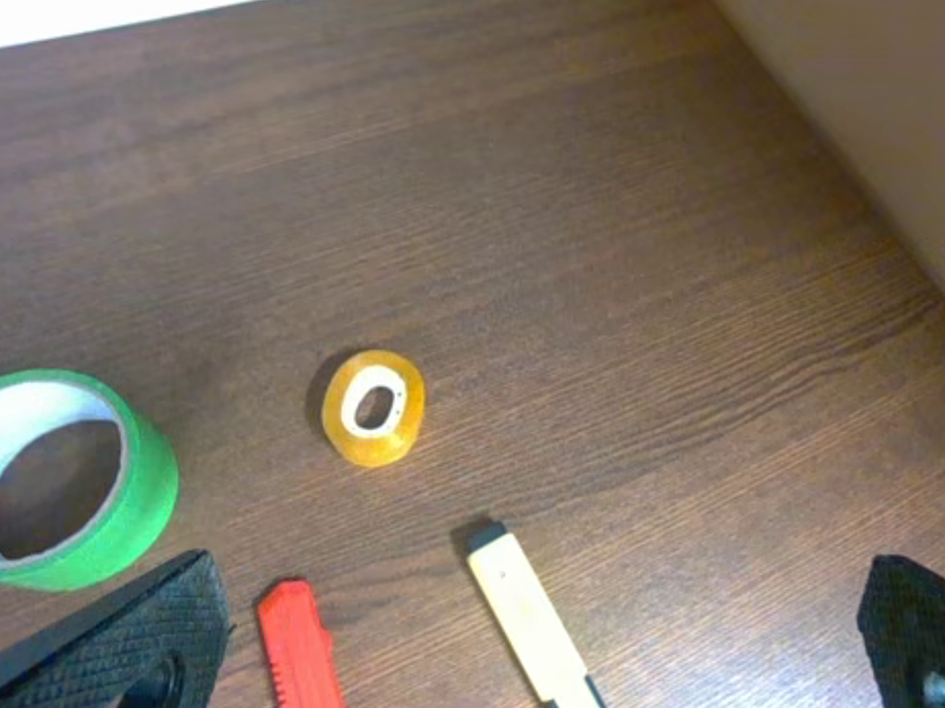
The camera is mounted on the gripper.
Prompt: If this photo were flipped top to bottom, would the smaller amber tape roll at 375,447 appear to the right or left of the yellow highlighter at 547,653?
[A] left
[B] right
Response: A

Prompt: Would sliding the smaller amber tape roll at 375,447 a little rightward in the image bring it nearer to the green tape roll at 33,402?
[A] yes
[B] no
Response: B

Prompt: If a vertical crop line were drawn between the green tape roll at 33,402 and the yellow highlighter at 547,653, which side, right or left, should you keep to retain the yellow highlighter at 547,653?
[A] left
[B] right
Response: B

